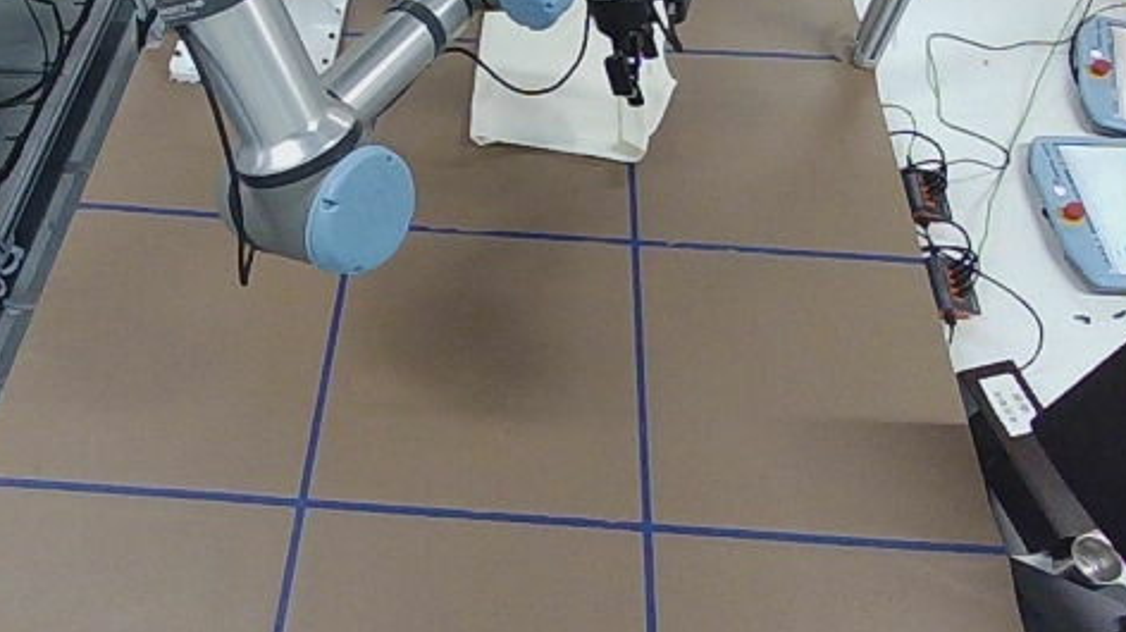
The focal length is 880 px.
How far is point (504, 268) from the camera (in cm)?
121.5
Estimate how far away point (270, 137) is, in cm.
73.3
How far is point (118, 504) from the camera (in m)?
1.023
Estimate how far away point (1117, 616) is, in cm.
100.8
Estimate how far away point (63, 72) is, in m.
2.440
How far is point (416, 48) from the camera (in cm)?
99.1
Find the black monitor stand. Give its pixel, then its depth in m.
(1115, 499), 0.931 m
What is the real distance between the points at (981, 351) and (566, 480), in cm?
66.7
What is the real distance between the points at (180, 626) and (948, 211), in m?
1.237
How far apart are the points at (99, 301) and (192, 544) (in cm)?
37.2
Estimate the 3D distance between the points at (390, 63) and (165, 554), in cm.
60.3
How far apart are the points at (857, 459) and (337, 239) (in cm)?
70.3
